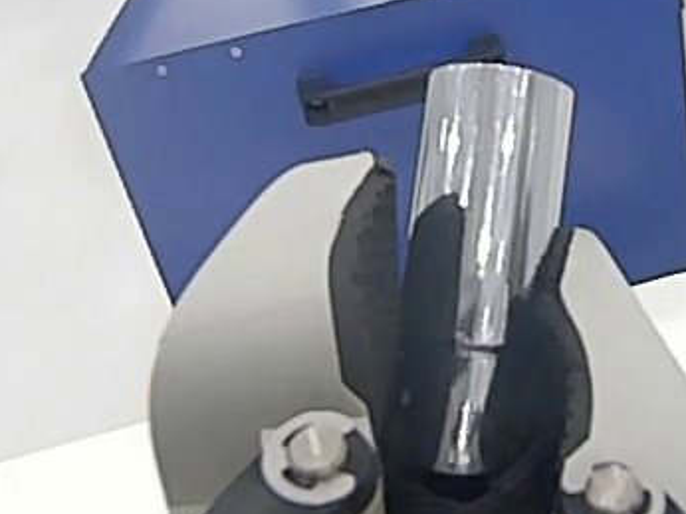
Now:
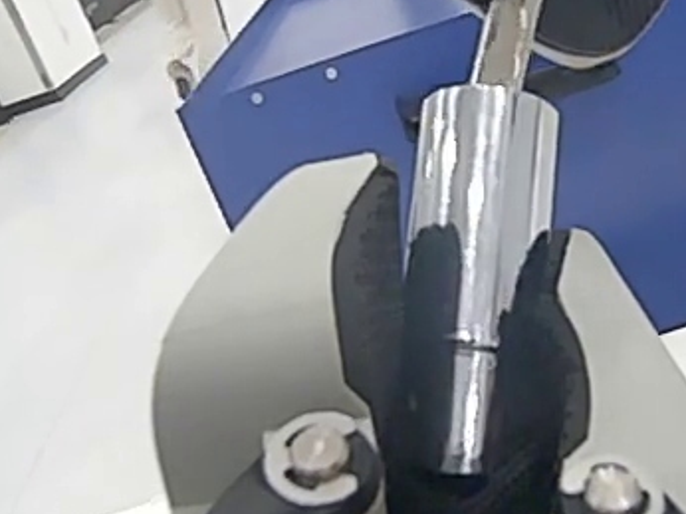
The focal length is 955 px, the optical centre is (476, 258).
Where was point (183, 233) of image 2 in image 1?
[44, 161]
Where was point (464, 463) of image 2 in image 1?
moved
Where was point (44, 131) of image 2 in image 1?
out of view
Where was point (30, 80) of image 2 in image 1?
out of view
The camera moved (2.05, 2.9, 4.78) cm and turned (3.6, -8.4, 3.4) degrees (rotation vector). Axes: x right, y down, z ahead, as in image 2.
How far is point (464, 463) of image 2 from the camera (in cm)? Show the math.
Same point in image 1: it moved, so can't triangulate
Depth by eye ≈ 11.3 cm
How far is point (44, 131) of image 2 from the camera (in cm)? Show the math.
Same point in image 1: out of view, so can't triangulate
Depth by eye ≈ 535.7 cm
